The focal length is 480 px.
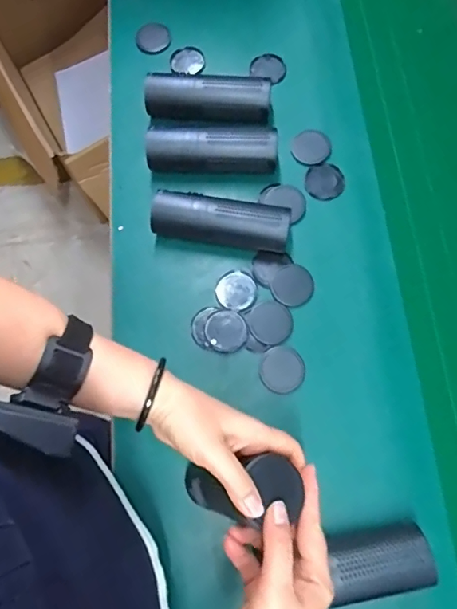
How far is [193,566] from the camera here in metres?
0.527

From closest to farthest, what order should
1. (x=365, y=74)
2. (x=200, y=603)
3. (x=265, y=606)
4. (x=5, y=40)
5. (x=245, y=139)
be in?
(x=265, y=606), (x=200, y=603), (x=245, y=139), (x=365, y=74), (x=5, y=40)

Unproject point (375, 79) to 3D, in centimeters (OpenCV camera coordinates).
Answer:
(20.7, -31.9, 67.0)

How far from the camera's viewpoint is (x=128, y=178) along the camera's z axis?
0.621 m

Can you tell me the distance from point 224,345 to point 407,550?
0.870 feet

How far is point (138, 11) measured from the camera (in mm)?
686

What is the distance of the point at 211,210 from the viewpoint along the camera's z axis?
552mm

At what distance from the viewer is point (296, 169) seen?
2.042 ft

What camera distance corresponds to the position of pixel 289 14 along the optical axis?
0.682 metres

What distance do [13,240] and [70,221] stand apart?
6.96 inches

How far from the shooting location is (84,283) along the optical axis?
141.3cm

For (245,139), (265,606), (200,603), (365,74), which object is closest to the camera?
(265,606)

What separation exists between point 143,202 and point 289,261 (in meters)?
0.202

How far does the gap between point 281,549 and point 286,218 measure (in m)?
0.340

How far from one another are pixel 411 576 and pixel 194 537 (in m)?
0.216

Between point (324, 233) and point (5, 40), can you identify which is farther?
point (5, 40)

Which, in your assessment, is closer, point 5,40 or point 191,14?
point 191,14

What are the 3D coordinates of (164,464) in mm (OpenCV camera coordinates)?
(-73, 179, 560)

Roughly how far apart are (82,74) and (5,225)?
1.762 feet

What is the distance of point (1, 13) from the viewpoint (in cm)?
134.5

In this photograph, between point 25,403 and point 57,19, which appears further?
point 57,19

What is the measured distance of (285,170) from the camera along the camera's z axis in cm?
62.0

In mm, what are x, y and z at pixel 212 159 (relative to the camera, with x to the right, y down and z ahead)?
(-20, -181, 591)
